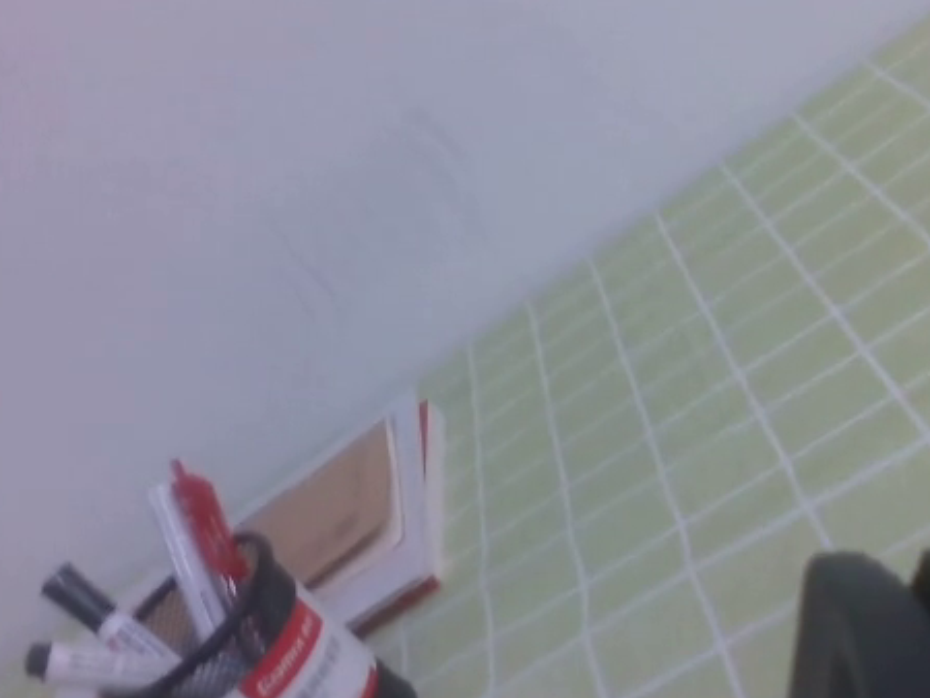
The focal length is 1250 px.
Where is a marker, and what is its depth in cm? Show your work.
Position in the image: (56, 663)
Edge pixels: (25, 659), (158, 678)
Size in pixels = sqrt((158 - 25)**2 + (678 - 659)**2) = 134 px
Real size ~ 5.1 cm
Distance from the camera = focal length * real size / size in pixels = 1250 * 5.1 / 134 = 47.6 cm
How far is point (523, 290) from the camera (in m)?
0.784
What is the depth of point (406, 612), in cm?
59.1
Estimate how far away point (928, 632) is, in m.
0.096
